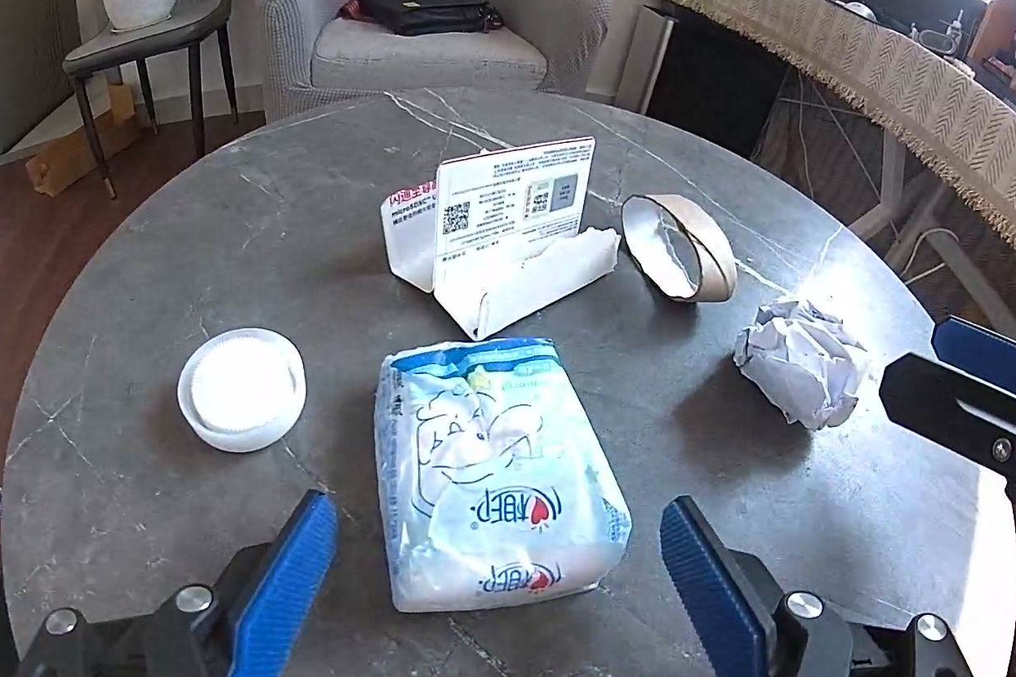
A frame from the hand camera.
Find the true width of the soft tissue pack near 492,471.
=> 5.8 cm
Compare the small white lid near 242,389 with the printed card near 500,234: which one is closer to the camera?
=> the small white lid
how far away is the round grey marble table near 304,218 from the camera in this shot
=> 20.4 cm
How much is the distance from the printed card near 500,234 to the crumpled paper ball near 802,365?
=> 11.7 cm
